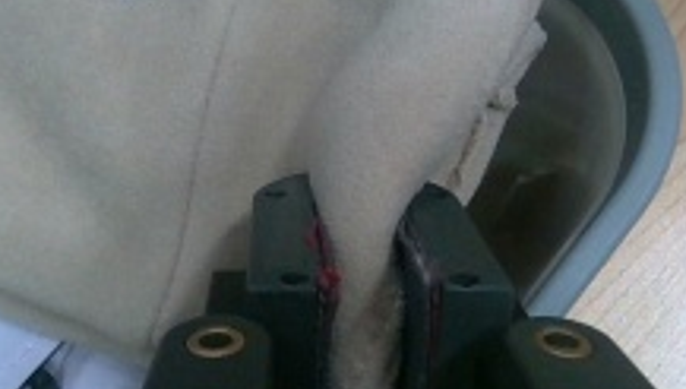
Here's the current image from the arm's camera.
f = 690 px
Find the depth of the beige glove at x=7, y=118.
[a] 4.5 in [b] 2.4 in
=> [a] 4.5 in
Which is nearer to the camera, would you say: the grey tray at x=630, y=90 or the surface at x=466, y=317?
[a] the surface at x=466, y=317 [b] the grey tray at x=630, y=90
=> [a] the surface at x=466, y=317
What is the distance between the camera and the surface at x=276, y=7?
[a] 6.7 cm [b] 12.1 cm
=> [b] 12.1 cm
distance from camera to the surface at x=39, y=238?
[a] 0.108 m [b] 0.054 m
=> [a] 0.108 m
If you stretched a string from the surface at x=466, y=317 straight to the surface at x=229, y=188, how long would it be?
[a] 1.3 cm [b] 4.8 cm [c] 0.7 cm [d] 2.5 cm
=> [b] 4.8 cm
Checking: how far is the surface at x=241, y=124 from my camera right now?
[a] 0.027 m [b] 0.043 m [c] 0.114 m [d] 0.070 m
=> [c] 0.114 m
